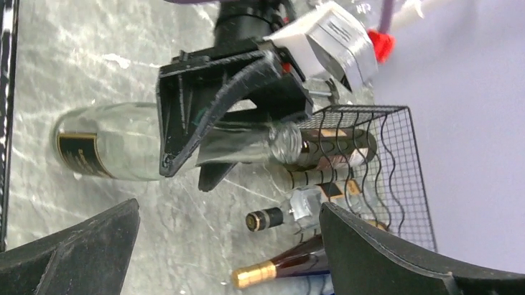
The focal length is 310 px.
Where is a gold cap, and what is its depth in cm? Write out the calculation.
Position in the image: (253, 274)
Edges: (232, 281), (275, 267)
Apparent size = √((275 − 232)² + (281 − 267)²) = 45 px
Physical size ≈ 6.9 cm
Depth = focal length × physical size / apparent size = 310 × 6.9 / 45 = 47.5 cm
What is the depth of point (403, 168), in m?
0.686
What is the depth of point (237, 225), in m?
0.511
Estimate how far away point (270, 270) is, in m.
0.472
